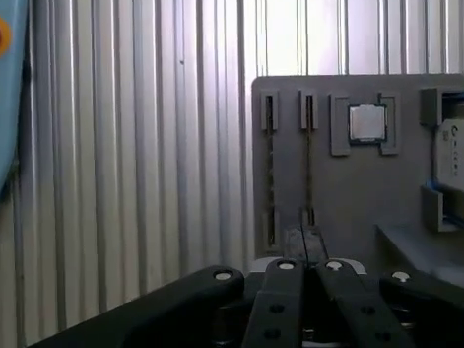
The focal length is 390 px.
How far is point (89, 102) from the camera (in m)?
0.37
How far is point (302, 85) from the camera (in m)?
0.36
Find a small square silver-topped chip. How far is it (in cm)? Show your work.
Pixel: (367, 117)
Endpoints: (367, 104), (367, 141)
Size in the image = 141 - 104 = 37 px
True size: about 3.3 cm
Depth = focal length * true size / size in the image = 390 * 3.3 / 37 = 34.8 cm
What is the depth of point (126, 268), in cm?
37.1
